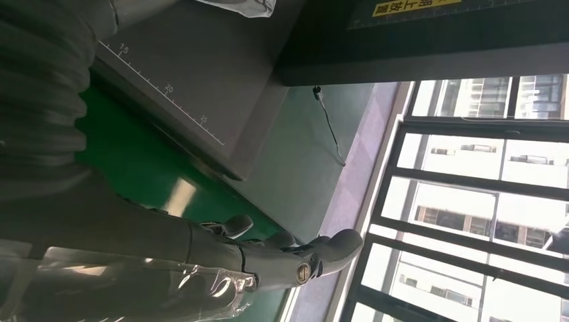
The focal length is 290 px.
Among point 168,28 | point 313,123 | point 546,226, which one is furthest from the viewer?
point 546,226

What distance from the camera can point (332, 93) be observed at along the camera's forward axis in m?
0.61

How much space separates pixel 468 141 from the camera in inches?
129.57

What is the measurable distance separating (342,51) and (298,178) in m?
0.27

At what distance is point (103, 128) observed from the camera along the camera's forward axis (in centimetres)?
31.2

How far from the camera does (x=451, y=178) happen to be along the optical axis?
3210 mm

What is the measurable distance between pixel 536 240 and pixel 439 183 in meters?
0.97

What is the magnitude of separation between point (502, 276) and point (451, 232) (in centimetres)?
55.0

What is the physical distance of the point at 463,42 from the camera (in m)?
0.27

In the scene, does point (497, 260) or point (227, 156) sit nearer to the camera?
point (227, 156)

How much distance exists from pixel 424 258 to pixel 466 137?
1.48m

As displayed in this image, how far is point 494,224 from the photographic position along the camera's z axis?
2.81m

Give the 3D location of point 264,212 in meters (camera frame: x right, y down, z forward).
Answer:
(-0.033, 0.080, 0.489)

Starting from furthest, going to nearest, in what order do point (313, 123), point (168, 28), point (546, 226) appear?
point (546, 226)
point (313, 123)
point (168, 28)

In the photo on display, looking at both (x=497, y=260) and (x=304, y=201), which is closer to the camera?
(x=304, y=201)

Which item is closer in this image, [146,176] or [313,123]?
[146,176]

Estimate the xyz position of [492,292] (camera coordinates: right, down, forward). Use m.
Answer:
(1.902, 1.161, 2.604)

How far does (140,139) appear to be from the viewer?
34.7cm

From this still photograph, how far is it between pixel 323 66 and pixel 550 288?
10.618 feet

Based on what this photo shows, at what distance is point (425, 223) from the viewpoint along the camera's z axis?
315.2 centimetres

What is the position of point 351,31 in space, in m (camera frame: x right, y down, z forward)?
(0.083, -0.163, 0.352)

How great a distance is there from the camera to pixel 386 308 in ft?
9.69

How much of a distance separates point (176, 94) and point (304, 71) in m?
0.17
